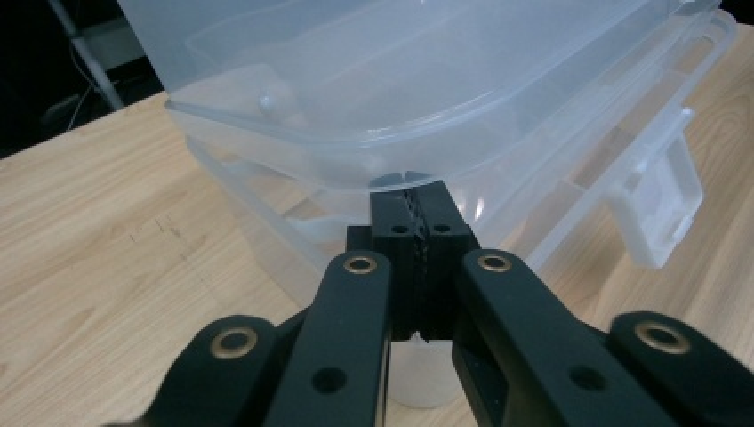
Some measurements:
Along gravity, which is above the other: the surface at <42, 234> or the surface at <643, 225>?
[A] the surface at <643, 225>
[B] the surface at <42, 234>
A
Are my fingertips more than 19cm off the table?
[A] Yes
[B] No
B
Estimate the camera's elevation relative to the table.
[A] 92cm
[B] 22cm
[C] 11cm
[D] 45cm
B
